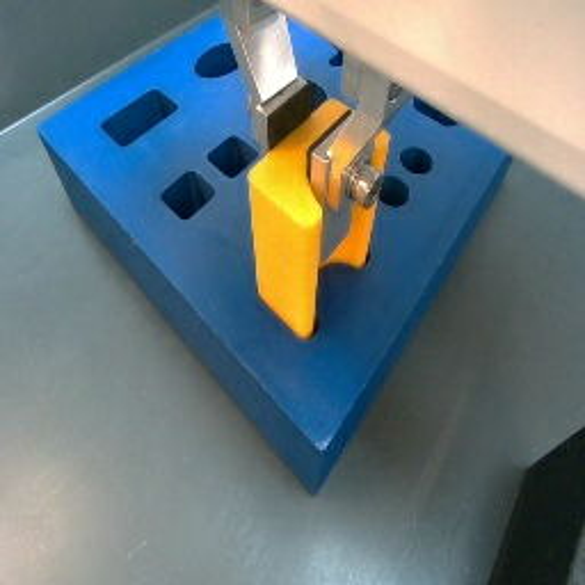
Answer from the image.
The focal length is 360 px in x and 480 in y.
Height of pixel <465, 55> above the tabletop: 0.144 metres
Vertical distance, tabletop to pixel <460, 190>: 0.049 metres
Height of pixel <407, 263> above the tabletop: 0.049 metres
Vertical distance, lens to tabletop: 0.176 metres
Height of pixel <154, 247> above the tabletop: 0.050 metres
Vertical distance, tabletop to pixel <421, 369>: 0.000 metres
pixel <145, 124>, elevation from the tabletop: 0.036 metres
